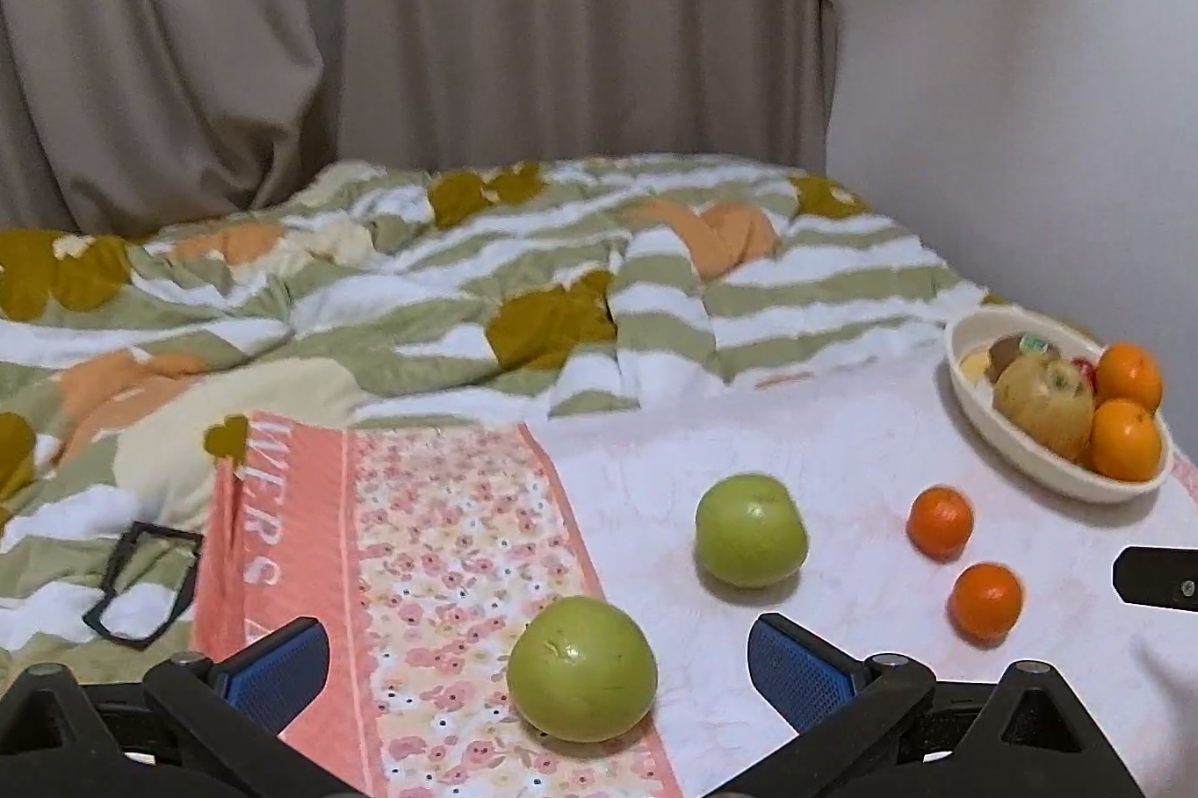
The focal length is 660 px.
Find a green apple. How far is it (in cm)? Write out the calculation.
Position in the image: (584, 664)
Endpoints: (541, 730), (628, 615)
Span in pixels = sqrt((628 - 541)^2 + (730 - 615)^2) = 144 px
Physical span ≈ 5.2 cm
Distance from the camera = focal length * physical span / span in pixels = 660 * 5.2 / 144 = 23.8 cm
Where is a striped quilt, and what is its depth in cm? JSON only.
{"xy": [97, 374], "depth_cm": 68.2}
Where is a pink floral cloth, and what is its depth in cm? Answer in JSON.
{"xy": [423, 544], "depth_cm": 31.6}
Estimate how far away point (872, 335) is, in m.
0.699
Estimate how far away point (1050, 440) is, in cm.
30.1
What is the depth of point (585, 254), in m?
0.887
